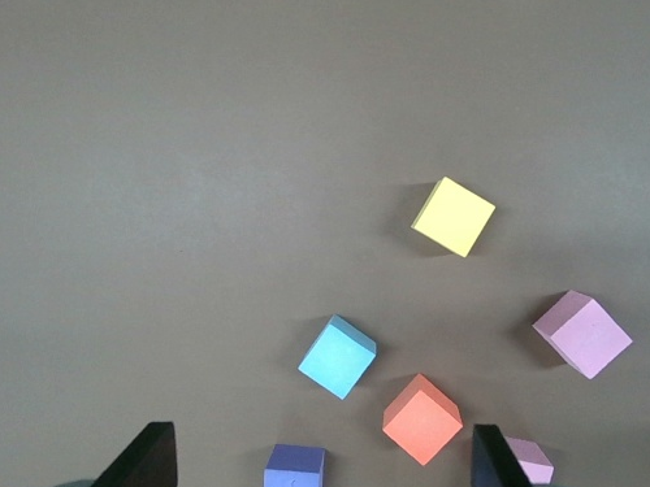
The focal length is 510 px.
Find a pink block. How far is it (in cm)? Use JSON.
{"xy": [577, 327], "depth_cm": 51.8}
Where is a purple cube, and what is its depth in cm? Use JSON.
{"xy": [294, 470], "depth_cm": 55.1}
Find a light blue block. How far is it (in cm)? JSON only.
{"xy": [343, 351], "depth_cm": 53.3}
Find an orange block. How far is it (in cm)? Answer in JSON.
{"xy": [421, 420], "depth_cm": 53.4}
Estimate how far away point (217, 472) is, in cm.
61.4
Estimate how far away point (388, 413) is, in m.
0.572
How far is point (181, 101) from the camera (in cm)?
57.3
